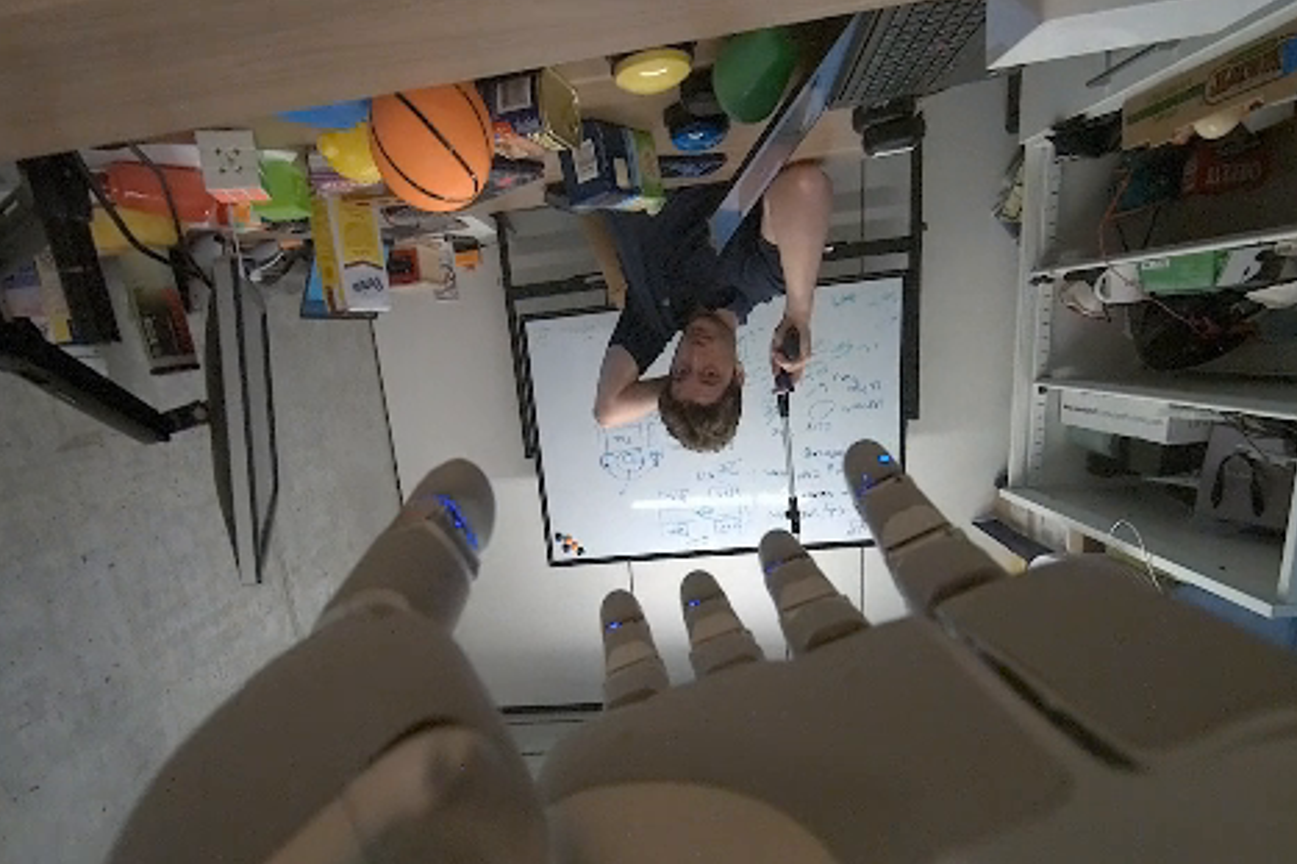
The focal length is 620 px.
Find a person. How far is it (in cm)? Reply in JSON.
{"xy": [698, 326], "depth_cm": 141.6}
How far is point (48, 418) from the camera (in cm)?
108.4
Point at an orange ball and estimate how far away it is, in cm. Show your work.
Location: (429, 148)
Edges: (373, 159), (494, 141)
Apparent size = sqrt((494 - 373)**2 + (159 - 141)**2) = 122 px
True size ~ 10.9 cm
Distance = focal length * true size / apparent size = 620 * 10.9 / 122 = 55.4 cm
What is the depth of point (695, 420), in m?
1.407
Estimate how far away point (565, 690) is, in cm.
254.3
